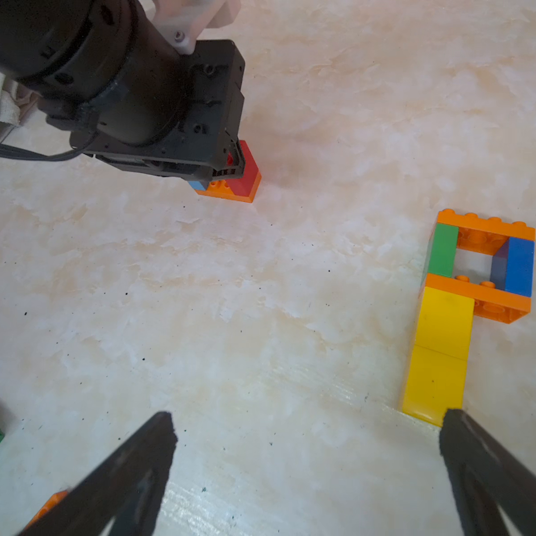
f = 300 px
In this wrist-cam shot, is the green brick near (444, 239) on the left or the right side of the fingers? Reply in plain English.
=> In this image, the green brick near (444, 239) sits on the gripper's right.
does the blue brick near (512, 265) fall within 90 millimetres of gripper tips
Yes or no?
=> no
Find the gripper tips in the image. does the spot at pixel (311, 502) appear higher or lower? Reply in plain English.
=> In the image, the spot at pixel (311, 502) appears lower than the gripper tips.
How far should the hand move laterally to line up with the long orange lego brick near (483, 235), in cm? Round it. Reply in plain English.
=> The off-center distance of the long orange lego brick near (483, 235) from the gripper centerline is 13 centimetres to the right.
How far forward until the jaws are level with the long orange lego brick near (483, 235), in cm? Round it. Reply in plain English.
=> Moving straight along its axis, the tool tip reaches the level of the long orange lego brick near (483, 235) after 14 centimetres.
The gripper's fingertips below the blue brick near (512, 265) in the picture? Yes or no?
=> Yes.
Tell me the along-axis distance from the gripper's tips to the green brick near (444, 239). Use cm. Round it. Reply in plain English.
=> Depth-wise, along the approach, the green brick near (444, 239) lies in front of the fingers by 14 centimetres.
